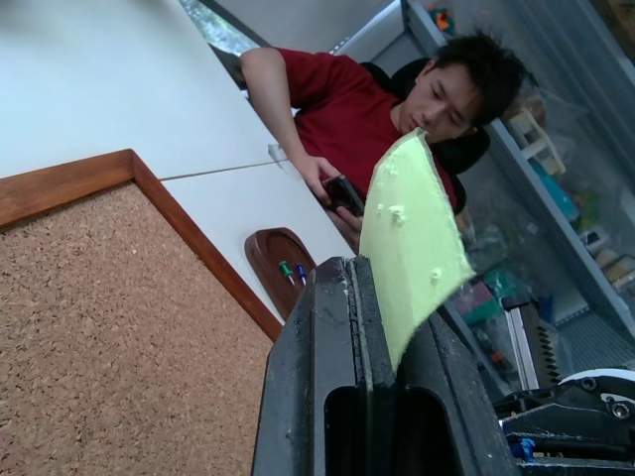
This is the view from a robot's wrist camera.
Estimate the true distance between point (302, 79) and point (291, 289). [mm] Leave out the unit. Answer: 691
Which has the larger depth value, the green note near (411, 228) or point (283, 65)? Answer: point (283, 65)
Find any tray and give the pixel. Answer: (283, 279)
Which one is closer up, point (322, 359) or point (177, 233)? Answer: point (322, 359)
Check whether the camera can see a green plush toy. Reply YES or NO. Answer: NO
